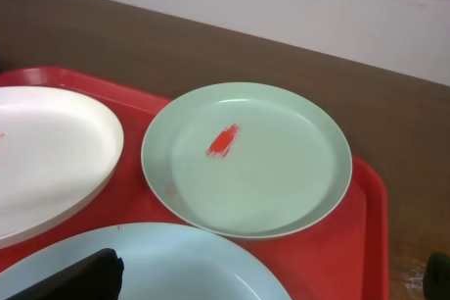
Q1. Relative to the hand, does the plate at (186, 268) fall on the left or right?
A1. left

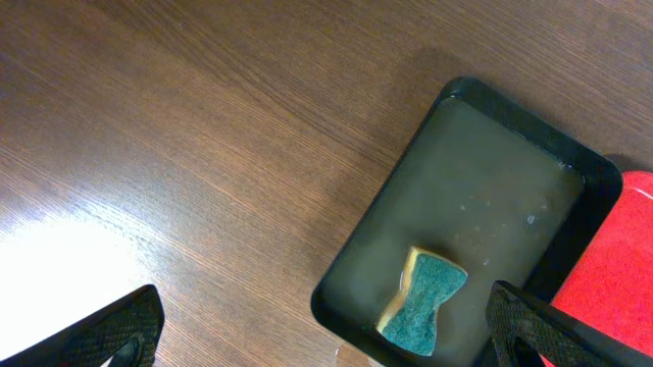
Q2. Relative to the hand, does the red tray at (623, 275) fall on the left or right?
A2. right

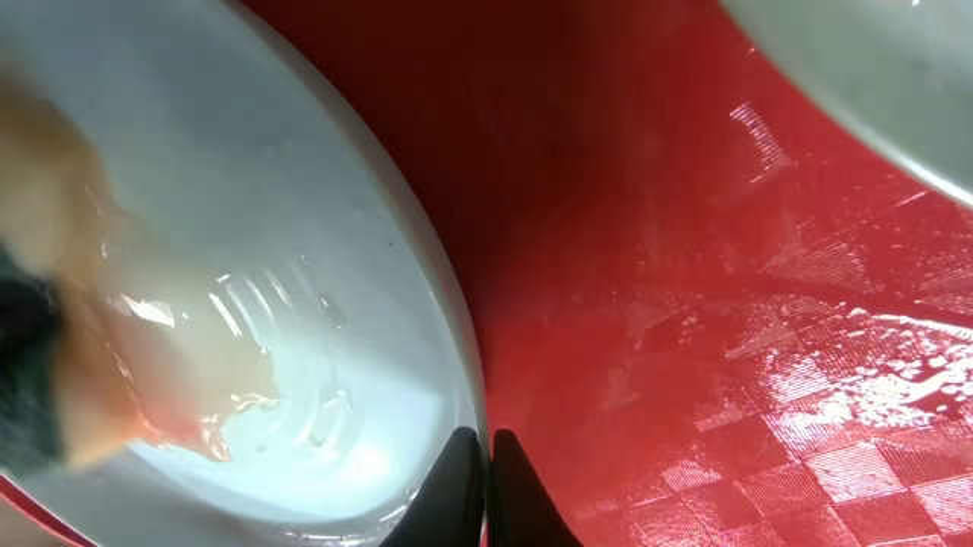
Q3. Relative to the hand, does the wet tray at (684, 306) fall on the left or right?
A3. right

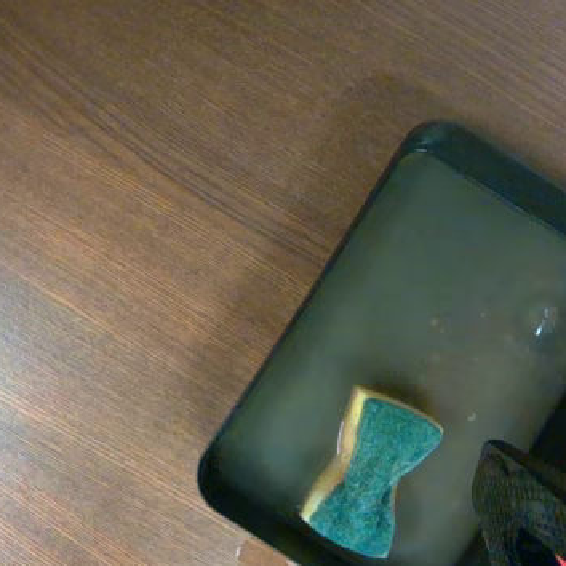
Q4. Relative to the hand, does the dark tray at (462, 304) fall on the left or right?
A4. right

